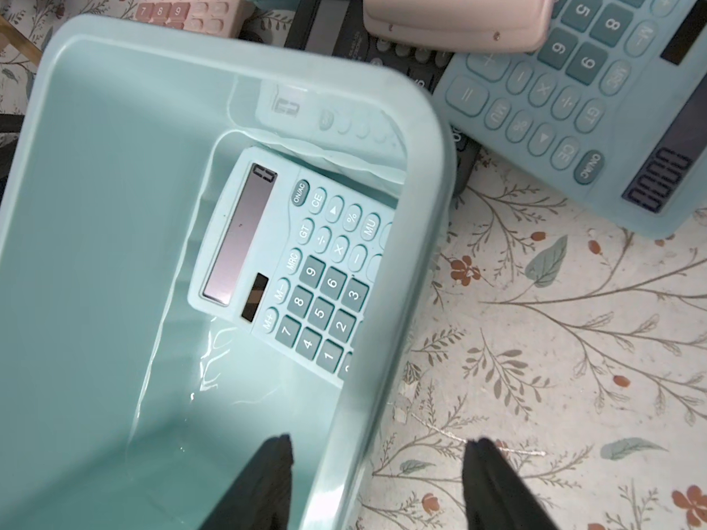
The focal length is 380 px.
If the image were flipped top-to-bottom, would the teal calculator @ [633, 109] lie to the left or right of the black calculator @ [327, 31]?
A: right
B: left
Answer:
A
If the arm was aimed at the black calculator @ [327, 31] but stopped at the teal calculator @ [633, 109], on which side of its target did it miss, left or right?
A: left
B: right
Answer:
B
